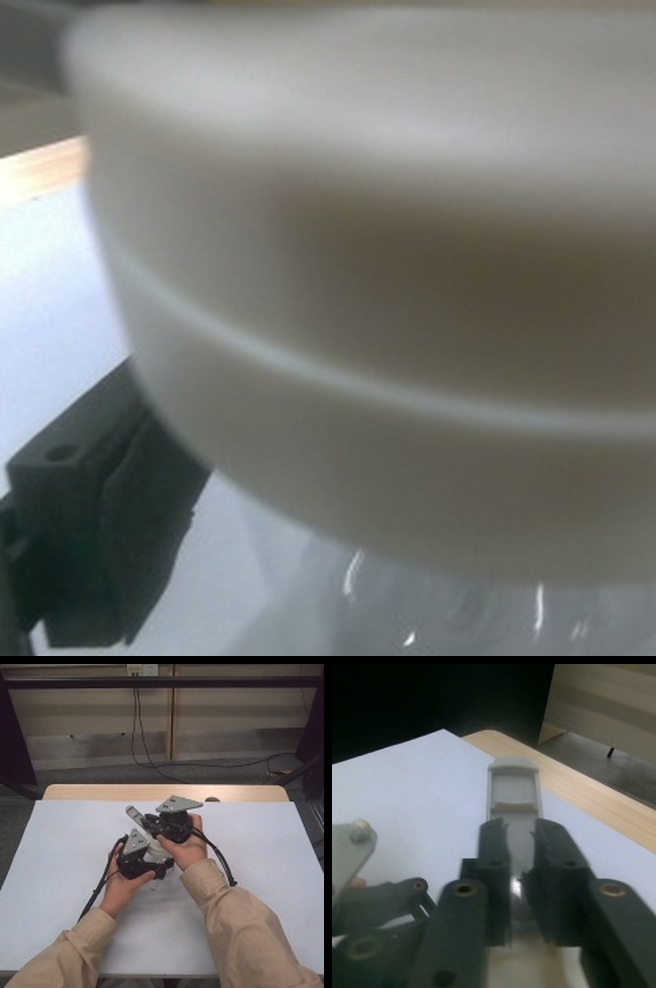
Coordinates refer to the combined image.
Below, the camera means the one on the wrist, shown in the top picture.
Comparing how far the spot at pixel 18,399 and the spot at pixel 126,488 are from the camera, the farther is the spot at pixel 18,399.
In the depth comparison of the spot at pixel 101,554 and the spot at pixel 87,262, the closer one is the spot at pixel 101,554.
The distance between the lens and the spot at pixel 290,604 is 12.8 cm.
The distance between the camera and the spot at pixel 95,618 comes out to 6.6 cm.
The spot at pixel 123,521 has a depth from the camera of 6.8 cm.
